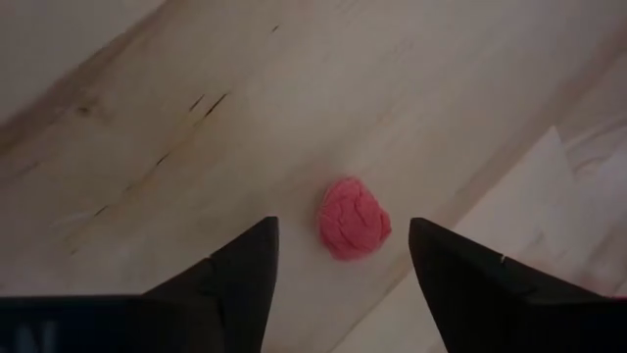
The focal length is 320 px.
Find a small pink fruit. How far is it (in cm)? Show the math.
Pixel: (354, 218)
Edges: (325, 191), (373, 251)
Apparent size = √((373 − 325)² + (251 − 191)²) = 77 px
Physical size ≈ 3.0 cm
Distance from the camera = focal length × physical size ÷ apparent size = 320 × 3.0 ÷ 77 = 12.5 cm
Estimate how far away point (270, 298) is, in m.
0.095
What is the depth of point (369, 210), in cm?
12.4
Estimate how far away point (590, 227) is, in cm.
20.3
